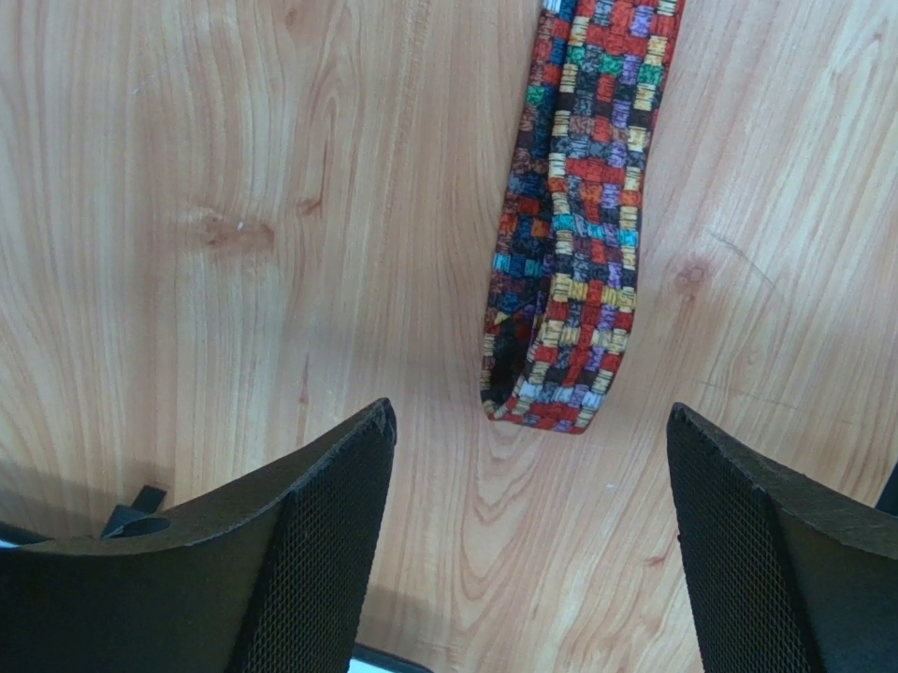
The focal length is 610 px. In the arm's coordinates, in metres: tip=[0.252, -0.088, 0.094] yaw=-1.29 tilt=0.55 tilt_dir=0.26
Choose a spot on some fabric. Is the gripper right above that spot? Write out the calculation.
Fabric: pixel (564, 267)
Going straight down, the gripper lands at: (529, 354)
Gap right in the image ≈ 0.011 m
Gap up in the image ≈ 0.027 m
Image right, in the arm's axes = (cos(yaw), sin(yaw)) = (cos(-1.29), sin(-1.29)) = (0.277, -0.961)
Image up, in the arm's axes = (-sin(yaw), cos(yaw)) = (0.961, 0.277)
Move = gap right · image right + gap up · image up = 0.011 · (0.277, -0.961) + 0.027 · (0.961, 0.277) = (0.029, -0.003) m
Goal = tip + move = (0.252, -0.088) + (0.029, -0.003) = (0.281, -0.091) m
Distance to move = √(0.029² + (-0.003)²) = 0.029 m
Lined up (within 0.02 m)? 0.029 ≥ 0.02, so no
